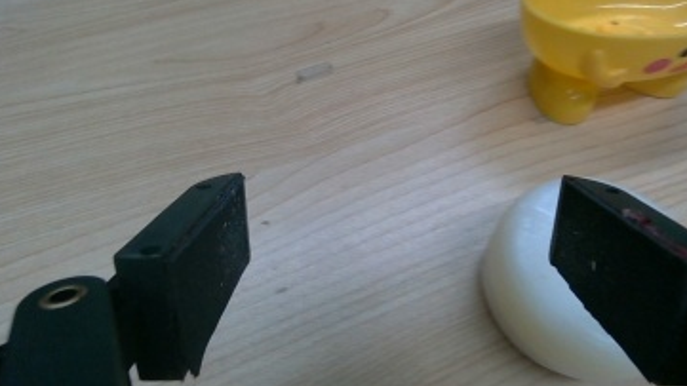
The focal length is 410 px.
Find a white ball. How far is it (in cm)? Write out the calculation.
Position in the image: (545, 322)
Edge pixels: (510, 208), (580, 379)
Size in the image = √((580 - 510)² + (379 - 208)²) = 185 px
Actual size ≈ 5.7 cm
Distance from the camera = focal length · actual size / size in the image = 410 · 5.7 / 185 = 12.6 cm
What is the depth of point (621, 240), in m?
0.075
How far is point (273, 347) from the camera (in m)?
0.148
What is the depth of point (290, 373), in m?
0.143
